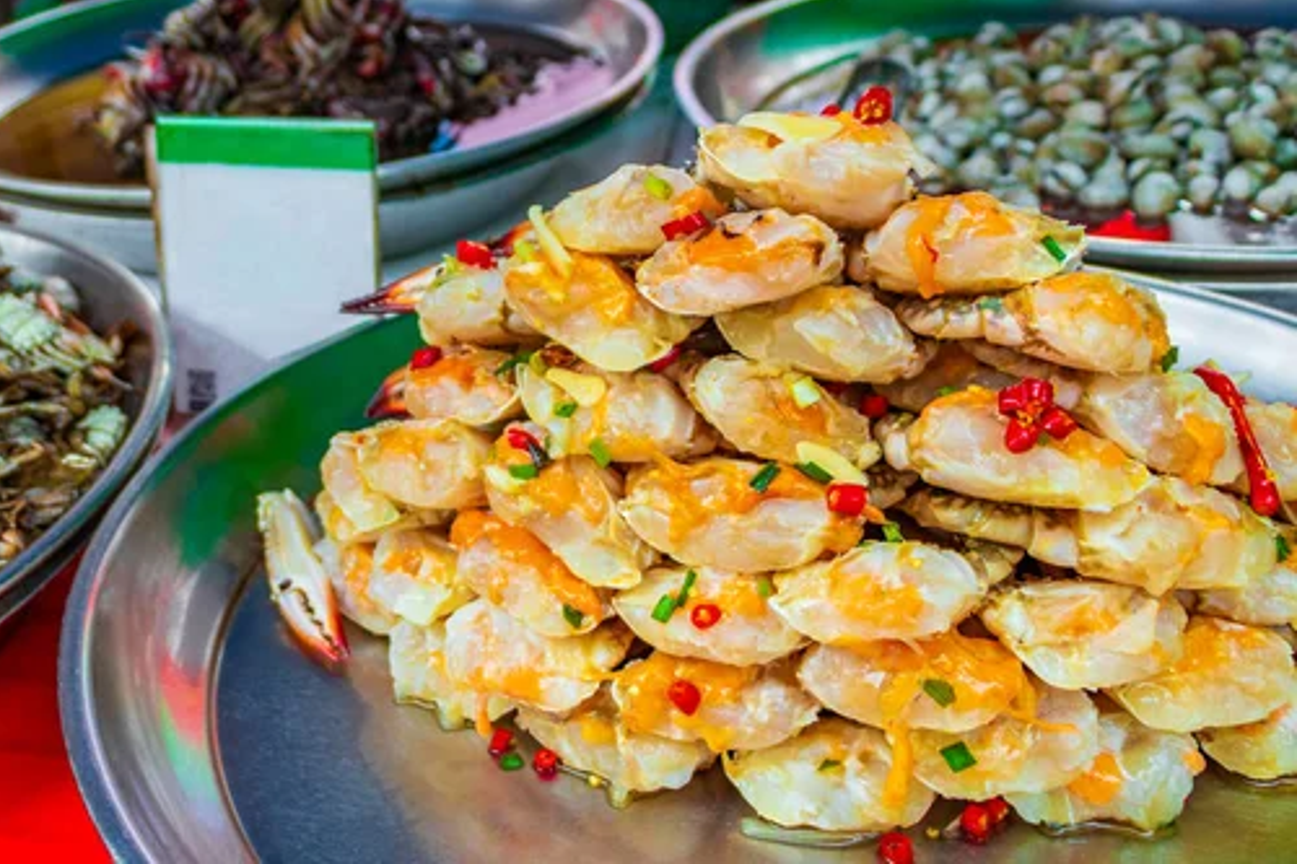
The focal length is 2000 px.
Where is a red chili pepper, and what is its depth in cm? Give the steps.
Location: (1246, 442)
Edge pixels: (1215, 369), (1272, 515)
Size in the image = √((1272 - 1215)² + (515 - 369)²) = 157 px
Physical size ≈ 4.9 cm
Distance from the camera = focal length · physical size / size in the image = 2000 · 4.9 / 157 = 62.4 cm
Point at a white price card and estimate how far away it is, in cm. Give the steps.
Location: (260, 240)
Edge pixels: (203, 408), (299, 120)
Size in the image = √((299 - 203)² + (408 - 120)²) = 304 px
Physical size ≈ 12.3 cm
Distance from the camera = focal length · physical size / size in the image = 2000 · 12.3 / 304 = 80.9 cm
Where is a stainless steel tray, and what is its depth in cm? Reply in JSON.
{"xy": [136, 14], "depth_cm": 130.3}
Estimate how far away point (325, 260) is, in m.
0.81
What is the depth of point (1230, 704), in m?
0.63
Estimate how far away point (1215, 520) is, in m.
0.61
